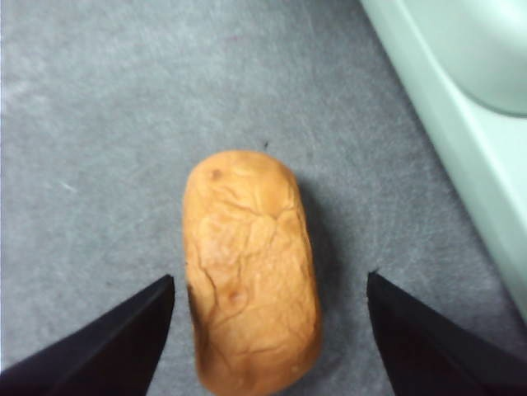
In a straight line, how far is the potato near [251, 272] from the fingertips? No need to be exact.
Approximately 1 centimeter.
